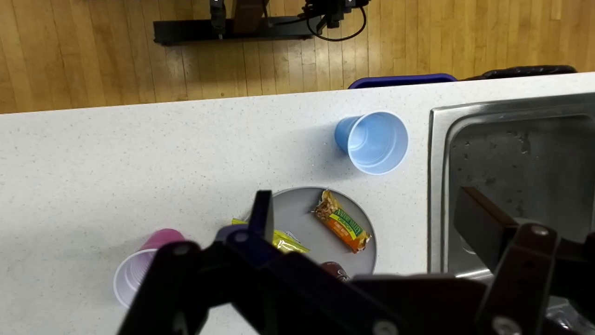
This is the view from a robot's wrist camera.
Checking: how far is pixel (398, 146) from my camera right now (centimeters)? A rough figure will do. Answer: Roughly 50 cm.
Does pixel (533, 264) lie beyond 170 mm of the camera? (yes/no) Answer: no
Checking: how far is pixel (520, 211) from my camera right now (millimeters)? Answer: 822 mm from the camera.
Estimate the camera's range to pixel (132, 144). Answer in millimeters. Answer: I'd estimate 511 mm.
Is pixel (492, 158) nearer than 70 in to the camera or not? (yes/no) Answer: yes
